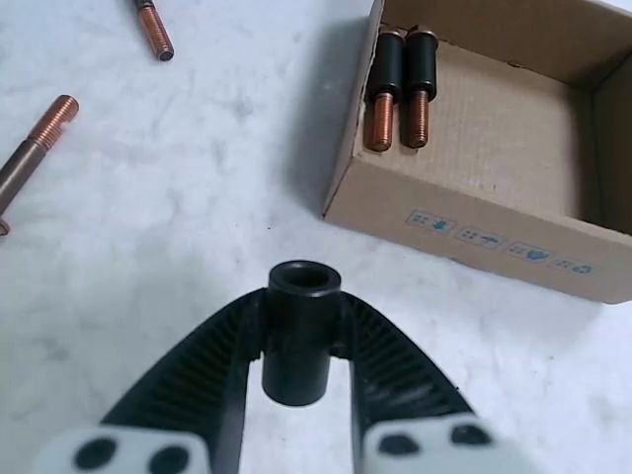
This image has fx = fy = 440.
What width must the gripper clear to close on the upright black sleeve at (301,341) in cm? Number only.
2.0

longest dimension the upright black sleeve at (301,341)
Measure in cm. Number only.
4.2

distance from camera to the cardboard box at (464,232) in cm? Number only.
18.9

